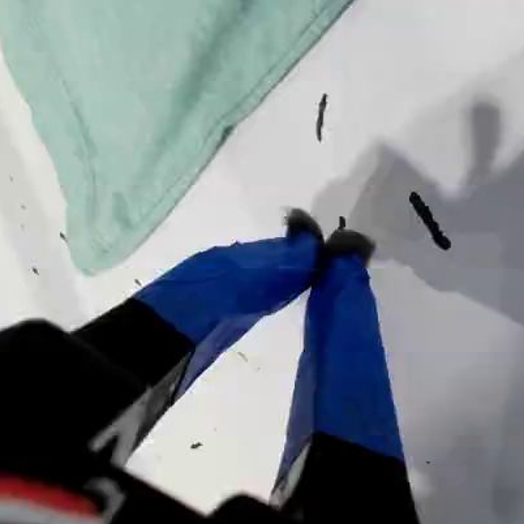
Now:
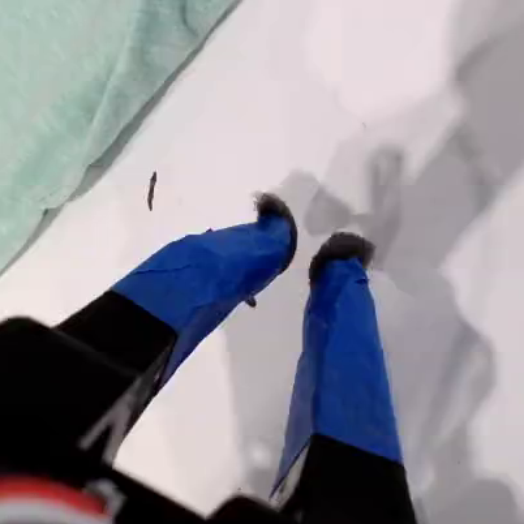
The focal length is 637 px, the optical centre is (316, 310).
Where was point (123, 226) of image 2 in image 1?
[290, 157]
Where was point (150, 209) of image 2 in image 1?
[319, 138]
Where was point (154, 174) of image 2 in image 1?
[324, 96]
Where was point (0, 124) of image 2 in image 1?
[166, 49]
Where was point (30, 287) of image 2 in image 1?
[197, 228]
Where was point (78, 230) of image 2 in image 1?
[244, 164]
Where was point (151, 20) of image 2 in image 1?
out of view
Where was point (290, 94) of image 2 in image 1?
out of view
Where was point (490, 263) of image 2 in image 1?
out of view
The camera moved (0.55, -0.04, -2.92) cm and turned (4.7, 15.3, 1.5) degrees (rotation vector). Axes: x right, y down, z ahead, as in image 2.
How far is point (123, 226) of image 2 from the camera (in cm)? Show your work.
Same point in image 1: (290, 157)
Lens distortion: small
With the camera's turn undone = (290, 157) rotated by (-4.7, -15.3, -1.5) degrees = (112, 209)
Shift in y = 209 - 226 = -17 px
Pixels from centre = 209 - 310 = -101 px
Depth = (focal length * move down - pixels from centre * move ahead) / shift = (637 * (-0.04) - (-101) * (-2.92)) / (-17) = (-25.48 - 294.92) / (-17) = -320.4 / (-17) = 18.8 cm
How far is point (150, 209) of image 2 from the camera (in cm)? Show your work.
Same point in image 1: (319, 138)
Lens distortion: small
With the camera's turn undone = (319, 138) rotated by (-4.7, -15.3, -1.5) degrees = (142, 190)
Shift in y = 190 - 209 = -19 px
Pixels from centre = 190 - 310 = -120 px
Depth = (focal length * move down - pixels from centre * move ahead) / shift = (637 * (-0.04) - (-120) * (-2.92)) / (-19) = (-25.48 - 350.4) / (-19) = -375.88 / (-19) = 19.8 cm
